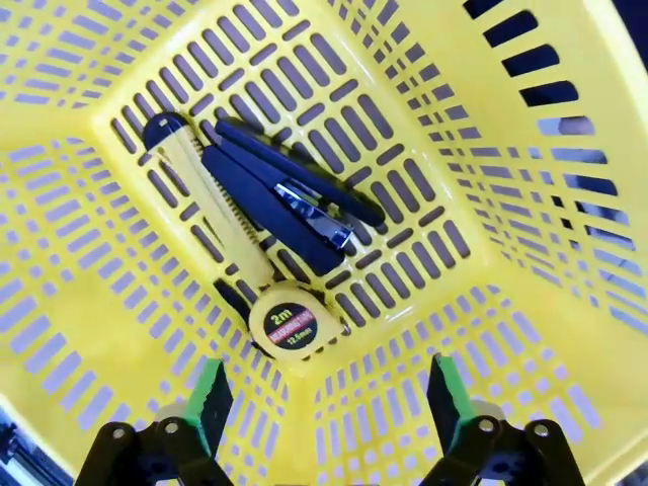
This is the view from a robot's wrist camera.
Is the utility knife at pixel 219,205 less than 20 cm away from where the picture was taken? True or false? False.
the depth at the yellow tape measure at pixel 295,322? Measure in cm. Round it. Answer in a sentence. It's 26 cm away.
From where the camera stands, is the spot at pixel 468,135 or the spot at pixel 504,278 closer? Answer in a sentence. The spot at pixel 468,135 is the nearer one.
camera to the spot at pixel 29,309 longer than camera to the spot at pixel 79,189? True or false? False.
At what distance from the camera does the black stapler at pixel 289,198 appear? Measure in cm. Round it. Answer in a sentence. That's 24 cm.
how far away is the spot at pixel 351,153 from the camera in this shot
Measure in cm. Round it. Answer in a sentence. It's 24 cm away.
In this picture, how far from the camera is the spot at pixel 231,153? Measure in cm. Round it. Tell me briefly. Estimated at 23 cm.
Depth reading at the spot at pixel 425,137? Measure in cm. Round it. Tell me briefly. Maybe 23 cm.
